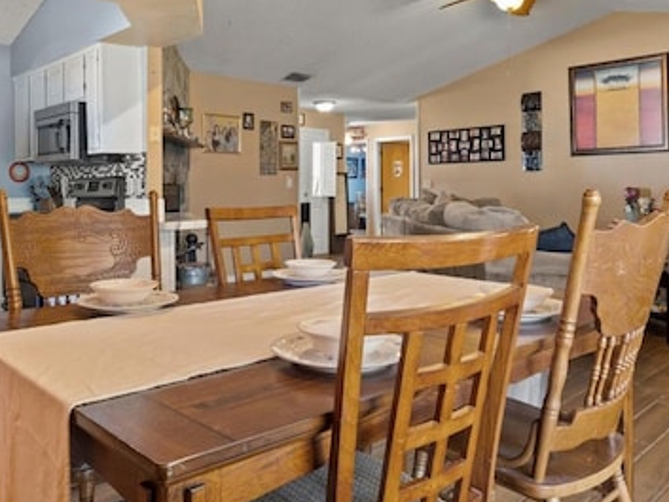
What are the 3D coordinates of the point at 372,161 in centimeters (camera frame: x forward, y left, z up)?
(1127, -68, 165)

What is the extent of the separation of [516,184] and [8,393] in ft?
25.0

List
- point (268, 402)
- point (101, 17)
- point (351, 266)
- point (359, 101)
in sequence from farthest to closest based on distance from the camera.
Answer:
1. point (359, 101)
2. point (101, 17)
3. point (268, 402)
4. point (351, 266)

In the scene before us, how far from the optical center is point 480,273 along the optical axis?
4.53 m

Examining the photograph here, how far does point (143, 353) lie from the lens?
1161 millimetres

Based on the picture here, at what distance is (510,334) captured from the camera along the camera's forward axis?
102 cm

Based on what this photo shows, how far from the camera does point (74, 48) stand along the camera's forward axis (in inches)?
165

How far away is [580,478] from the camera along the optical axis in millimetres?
1359

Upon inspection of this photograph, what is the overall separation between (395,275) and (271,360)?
104 centimetres

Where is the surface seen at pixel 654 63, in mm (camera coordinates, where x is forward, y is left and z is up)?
(6782, -3459, 2050)

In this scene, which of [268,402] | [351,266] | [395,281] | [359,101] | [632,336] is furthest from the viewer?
[359,101]

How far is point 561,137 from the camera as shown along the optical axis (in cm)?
761

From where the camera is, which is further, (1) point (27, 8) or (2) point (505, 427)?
(1) point (27, 8)

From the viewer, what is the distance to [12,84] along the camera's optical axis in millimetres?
4983

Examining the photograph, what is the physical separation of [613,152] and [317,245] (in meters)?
4.29

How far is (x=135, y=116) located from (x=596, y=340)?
11.5ft

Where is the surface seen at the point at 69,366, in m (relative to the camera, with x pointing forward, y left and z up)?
(1.07, 0.47, -0.20)

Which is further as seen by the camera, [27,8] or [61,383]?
[27,8]

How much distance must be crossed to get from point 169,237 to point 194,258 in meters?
1.17

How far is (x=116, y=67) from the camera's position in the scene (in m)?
4.04

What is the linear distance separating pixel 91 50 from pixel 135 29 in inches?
38.8

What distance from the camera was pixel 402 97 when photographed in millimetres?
8534

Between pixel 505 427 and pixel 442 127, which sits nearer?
pixel 505 427
